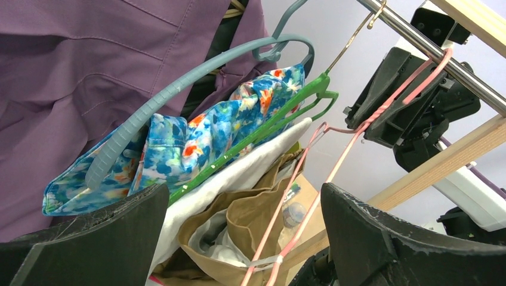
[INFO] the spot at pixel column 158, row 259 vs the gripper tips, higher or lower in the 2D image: lower
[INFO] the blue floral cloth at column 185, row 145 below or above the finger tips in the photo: above
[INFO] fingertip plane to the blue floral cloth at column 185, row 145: 7.2 cm
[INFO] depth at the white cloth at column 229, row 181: 29.0 cm
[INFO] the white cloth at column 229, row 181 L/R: left
